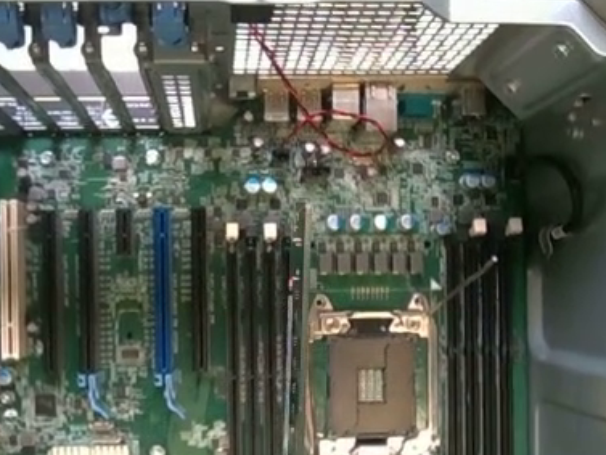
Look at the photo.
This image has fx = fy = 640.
> Okay, the CPU socket located at (373, 383) versus the spot at (179, 74): which one's closer to the camera?
spot at (179, 74)
> Please estimate how far the CPU socket located at (373, 383) lies from the spot at (179, 74). Report lengths in cm. Digits only.
20.0
> Compute the depth of the spot at (356, 295) in camera coordinates. Report lengths in cm. Digits only.
36.3
> camera to the spot at (45, 225) distance pls
Report lengths in cm. Digits only.
33.4
